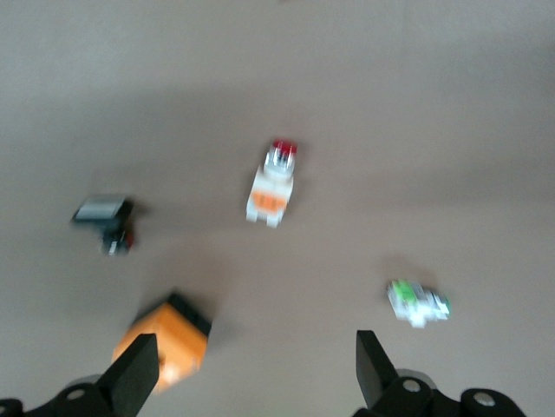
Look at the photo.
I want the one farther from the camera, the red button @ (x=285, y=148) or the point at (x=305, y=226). The point at (x=305, y=226)
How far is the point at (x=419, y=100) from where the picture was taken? About 30 cm
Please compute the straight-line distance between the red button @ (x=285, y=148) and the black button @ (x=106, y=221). About 19 cm
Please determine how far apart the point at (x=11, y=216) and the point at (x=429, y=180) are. About 45 cm
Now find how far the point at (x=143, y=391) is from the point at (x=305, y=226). About 25 cm
